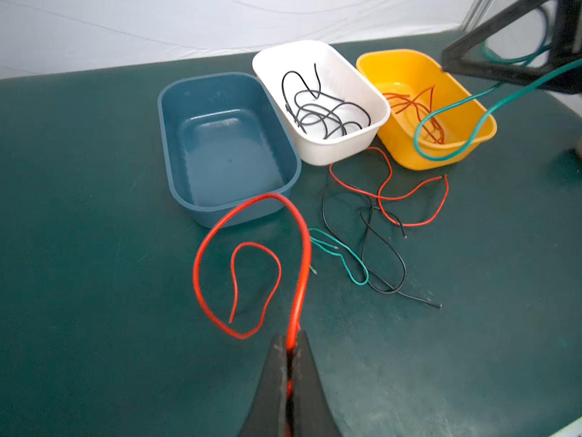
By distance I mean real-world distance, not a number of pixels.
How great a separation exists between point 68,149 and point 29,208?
0.104 m

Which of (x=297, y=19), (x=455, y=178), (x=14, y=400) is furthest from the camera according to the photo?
(x=297, y=19)

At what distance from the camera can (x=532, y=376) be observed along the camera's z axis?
0.913 feet

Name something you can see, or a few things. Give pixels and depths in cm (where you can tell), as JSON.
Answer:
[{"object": "blue bin", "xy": [167, 144], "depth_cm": 30.9}, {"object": "red cable", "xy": [268, 197]}, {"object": "yellow bin", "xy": [405, 158], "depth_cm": 39.2}, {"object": "black cable", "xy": [401, 268]}, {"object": "short teal cable", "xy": [367, 277]}]

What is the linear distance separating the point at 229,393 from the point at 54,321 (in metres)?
0.205

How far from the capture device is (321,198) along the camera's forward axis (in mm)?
369

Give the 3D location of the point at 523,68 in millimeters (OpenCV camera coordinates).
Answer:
(151, -91, 160)

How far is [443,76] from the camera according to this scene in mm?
451

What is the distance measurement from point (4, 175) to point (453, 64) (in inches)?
22.34

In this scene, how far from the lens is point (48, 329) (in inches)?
10.10

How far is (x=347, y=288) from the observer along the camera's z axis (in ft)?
1.007

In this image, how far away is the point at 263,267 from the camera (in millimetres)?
311

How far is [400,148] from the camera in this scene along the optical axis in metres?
0.389

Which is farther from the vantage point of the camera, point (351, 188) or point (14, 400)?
point (351, 188)

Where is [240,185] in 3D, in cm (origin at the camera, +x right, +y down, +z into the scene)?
(-7.6, -4.6, 36.4)

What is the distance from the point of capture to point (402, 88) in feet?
1.707

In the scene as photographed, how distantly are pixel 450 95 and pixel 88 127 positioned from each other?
2.103ft

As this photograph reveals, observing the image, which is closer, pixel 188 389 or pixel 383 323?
pixel 188 389
